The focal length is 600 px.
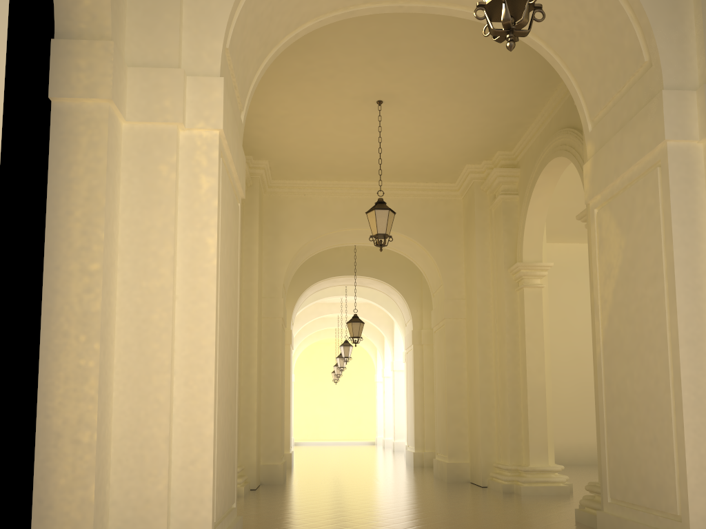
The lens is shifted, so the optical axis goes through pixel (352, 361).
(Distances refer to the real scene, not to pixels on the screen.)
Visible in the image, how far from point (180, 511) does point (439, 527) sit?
13.1ft

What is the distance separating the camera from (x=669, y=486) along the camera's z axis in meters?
4.87

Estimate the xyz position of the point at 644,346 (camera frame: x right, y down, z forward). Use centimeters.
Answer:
(253, -13, 524)

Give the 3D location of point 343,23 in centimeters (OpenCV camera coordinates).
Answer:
(-13, -449, 804)

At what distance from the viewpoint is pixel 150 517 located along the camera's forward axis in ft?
14.0

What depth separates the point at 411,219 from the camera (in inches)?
533

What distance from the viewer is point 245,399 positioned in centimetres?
1193

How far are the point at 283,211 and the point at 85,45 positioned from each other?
921 centimetres

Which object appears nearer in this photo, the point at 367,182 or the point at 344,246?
the point at 367,182

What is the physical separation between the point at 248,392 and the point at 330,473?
14.3 ft

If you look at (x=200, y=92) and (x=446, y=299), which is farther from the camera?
(x=446, y=299)

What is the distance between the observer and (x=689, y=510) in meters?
4.61

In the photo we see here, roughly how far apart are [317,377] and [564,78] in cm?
3390

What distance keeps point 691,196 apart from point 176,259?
4.12 m

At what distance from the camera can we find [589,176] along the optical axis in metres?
6.23

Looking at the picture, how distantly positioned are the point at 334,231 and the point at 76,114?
9.56 meters

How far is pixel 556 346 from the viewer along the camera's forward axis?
1807 cm

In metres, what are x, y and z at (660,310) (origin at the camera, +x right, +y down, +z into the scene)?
(2.55, -0.42, 4.99)

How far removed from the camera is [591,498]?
8073 millimetres

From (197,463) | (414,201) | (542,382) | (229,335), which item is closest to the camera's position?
(197,463)

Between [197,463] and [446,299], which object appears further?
[446,299]

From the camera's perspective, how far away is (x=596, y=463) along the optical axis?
701 inches

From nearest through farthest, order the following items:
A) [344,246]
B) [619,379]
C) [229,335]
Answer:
[229,335] → [619,379] → [344,246]
